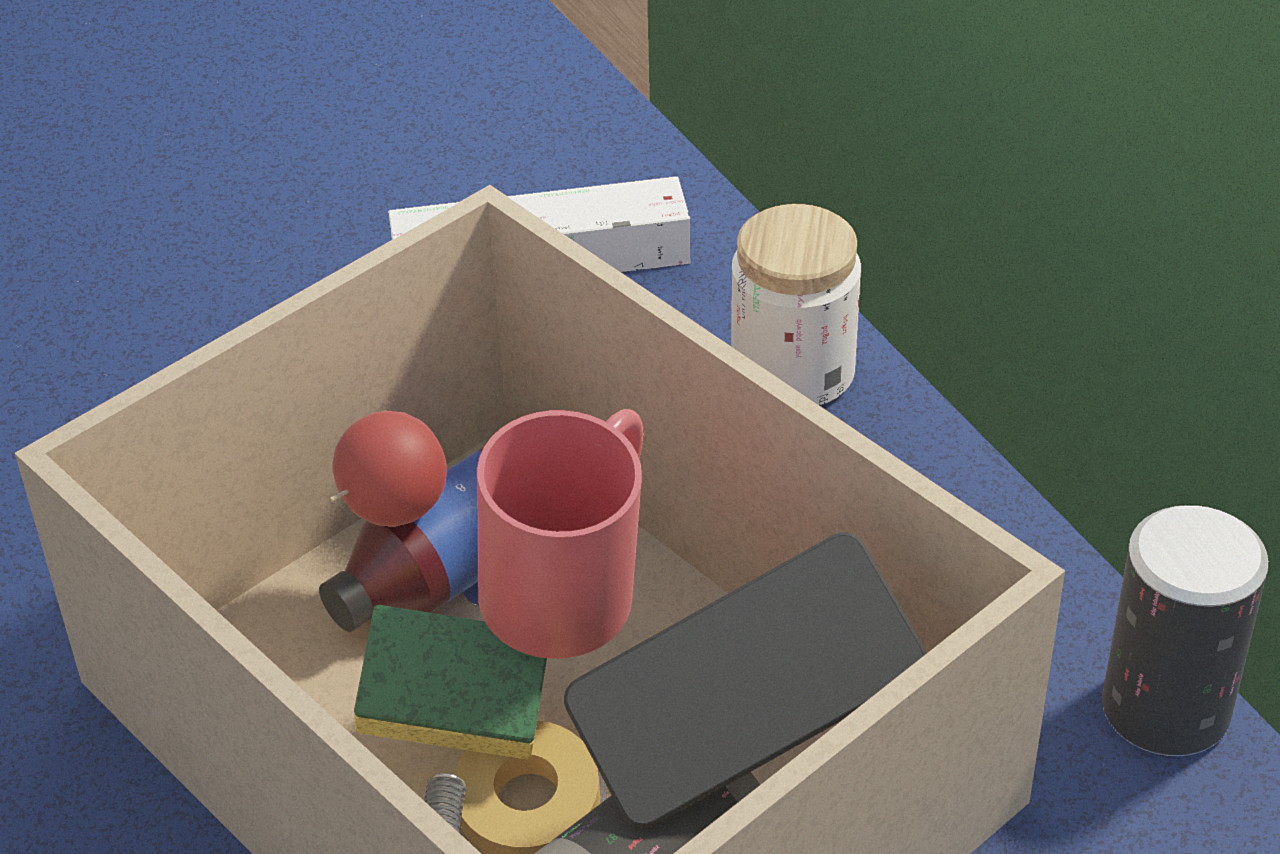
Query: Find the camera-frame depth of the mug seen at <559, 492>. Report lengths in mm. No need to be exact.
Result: 1143 mm
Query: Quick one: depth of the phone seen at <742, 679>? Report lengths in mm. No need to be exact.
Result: 1057 mm
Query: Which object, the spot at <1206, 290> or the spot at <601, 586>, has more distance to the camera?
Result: The spot at <1206, 290>
